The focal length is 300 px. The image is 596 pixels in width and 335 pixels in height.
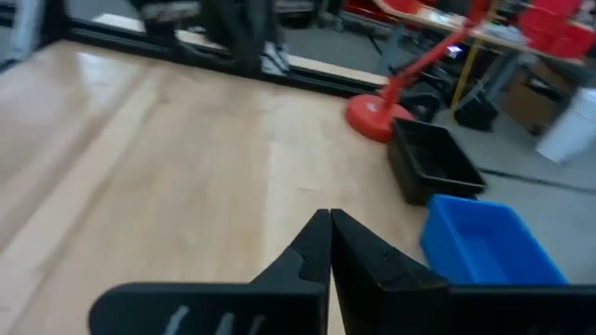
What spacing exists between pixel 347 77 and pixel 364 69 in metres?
2.587

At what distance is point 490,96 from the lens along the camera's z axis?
2.955 metres

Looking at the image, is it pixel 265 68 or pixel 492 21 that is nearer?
pixel 265 68

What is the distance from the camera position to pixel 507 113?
3.295m

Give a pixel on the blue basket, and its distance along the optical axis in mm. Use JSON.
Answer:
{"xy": [489, 243], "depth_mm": 399}

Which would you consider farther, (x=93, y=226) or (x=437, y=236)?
(x=437, y=236)

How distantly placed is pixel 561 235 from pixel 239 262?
2323 millimetres

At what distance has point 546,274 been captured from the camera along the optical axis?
0.324 m

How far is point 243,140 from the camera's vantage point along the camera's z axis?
0.476 metres

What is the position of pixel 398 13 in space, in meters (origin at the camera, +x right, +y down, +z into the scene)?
(0.674, -1.076, 2.061)

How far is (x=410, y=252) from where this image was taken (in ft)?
1.259

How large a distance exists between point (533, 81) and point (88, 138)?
3999mm

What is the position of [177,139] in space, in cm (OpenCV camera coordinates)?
(-17.8, -4.5, 43.9)

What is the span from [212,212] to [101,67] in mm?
387

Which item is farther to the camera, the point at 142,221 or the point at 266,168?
the point at 266,168

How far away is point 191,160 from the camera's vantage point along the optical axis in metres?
0.414

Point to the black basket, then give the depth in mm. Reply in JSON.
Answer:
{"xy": [433, 162], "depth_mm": 535}

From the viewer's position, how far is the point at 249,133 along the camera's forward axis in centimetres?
49.2

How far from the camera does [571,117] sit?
2.491 m
